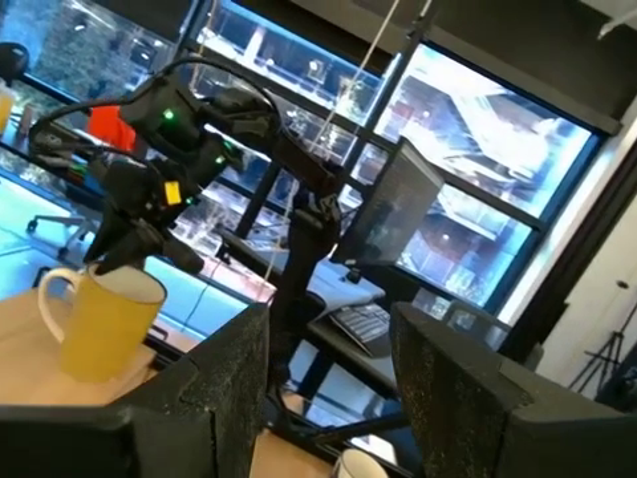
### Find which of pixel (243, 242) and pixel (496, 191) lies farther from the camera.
Pixel (496, 191).

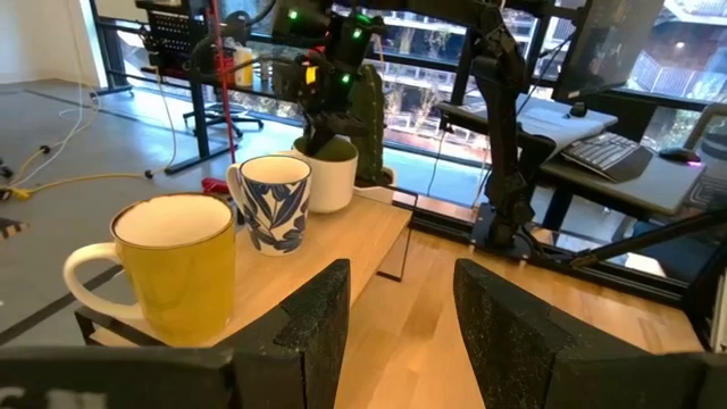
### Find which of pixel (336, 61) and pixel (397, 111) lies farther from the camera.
Pixel (397, 111).

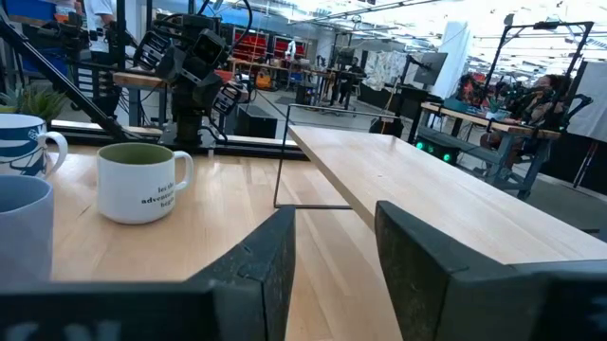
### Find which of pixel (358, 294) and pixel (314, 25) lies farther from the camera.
Pixel (314, 25).

